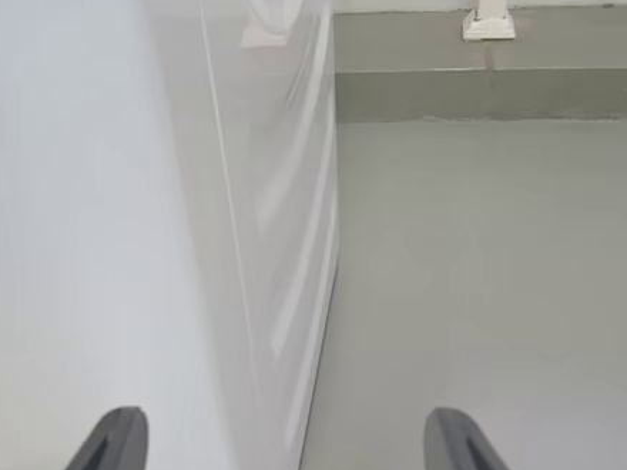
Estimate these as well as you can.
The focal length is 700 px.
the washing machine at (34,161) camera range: 25.3 centimetres
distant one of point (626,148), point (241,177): point (626,148)
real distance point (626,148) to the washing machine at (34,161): 89.3 centimetres
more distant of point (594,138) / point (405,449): point (594,138)
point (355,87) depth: 108.6 centimetres
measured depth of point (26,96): 23.9 centimetres
